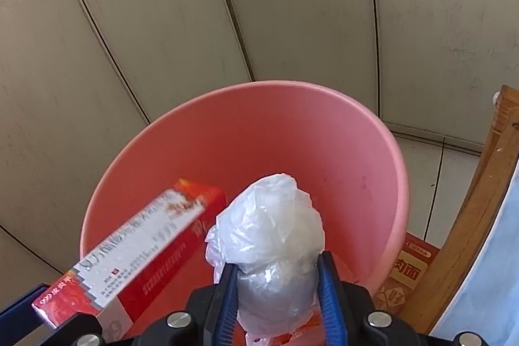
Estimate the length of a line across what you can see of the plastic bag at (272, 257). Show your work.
Actual span: about 5.9 cm
Edges: (242, 192), (304, 323)
Apparent span = sqrt((304 - 242)^2 + (323 - 192)^2) = 145 px
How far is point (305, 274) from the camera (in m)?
0.108
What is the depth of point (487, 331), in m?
0.107
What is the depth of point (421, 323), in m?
0.119
